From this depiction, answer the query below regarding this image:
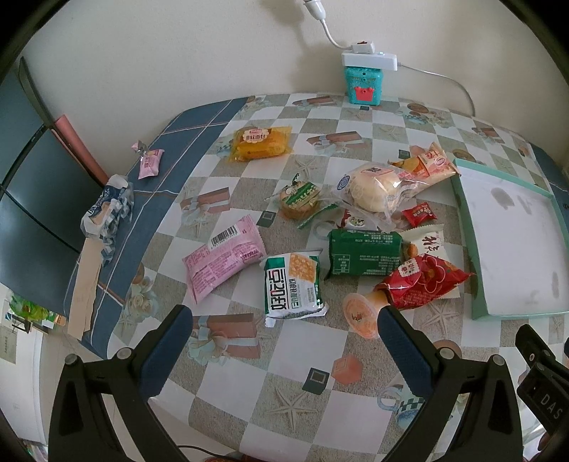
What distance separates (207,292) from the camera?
228 mm

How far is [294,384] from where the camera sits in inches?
6.80

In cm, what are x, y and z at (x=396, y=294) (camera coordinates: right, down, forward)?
(8.7, 4.8, 14.9)

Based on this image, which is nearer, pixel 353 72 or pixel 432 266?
pixel 432 266

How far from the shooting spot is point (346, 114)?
0.394 metres

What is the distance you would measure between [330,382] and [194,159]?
0.442m

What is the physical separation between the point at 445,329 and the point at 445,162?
211 millimetres

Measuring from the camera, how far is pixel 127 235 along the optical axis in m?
0.338

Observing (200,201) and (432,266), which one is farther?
(200,201)

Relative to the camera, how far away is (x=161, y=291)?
0.853 ft

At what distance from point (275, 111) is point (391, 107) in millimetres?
265

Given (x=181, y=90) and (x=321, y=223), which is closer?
(x=321, y=223)

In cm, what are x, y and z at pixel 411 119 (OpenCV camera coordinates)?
(26.2, -23.5, 35.6)

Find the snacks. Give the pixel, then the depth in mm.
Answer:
(356, 245), 200 mm

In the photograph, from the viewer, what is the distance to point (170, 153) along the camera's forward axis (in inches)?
17.95

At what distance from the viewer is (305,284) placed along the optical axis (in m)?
0.202

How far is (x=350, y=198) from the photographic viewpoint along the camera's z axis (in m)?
0.204

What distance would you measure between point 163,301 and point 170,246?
0.279 ft
